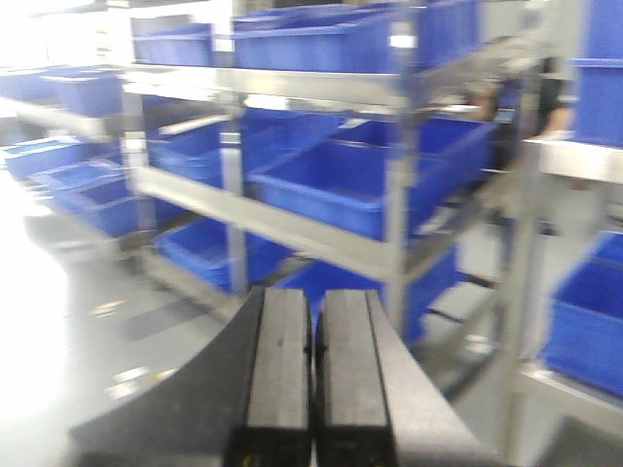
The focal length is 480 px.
Estimate the distance from the camera to the spot at pixel (374, 152). (Unit: m) Return JSON.

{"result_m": 1.610}

Find the depth of the spot at pixel (577, 391). (Unit: m) Return JSON.

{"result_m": 1.022}

What's the camera depth reading for the spot at pixel (164, 281), in m? Return JSON.

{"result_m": 2.280}

What's the distance to the spot at pixel (620, 402) from the camera position, in m? Return JSON.

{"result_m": 0.999}

